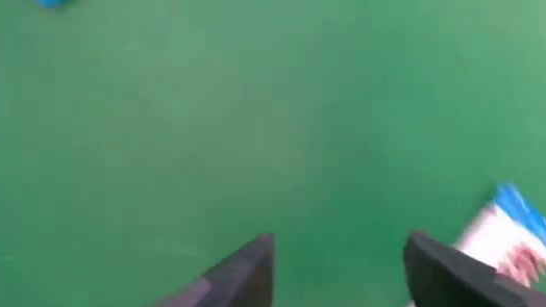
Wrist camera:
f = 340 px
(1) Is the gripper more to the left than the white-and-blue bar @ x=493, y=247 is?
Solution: yes
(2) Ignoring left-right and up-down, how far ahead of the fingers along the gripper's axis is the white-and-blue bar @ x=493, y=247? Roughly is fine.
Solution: 2 cm.
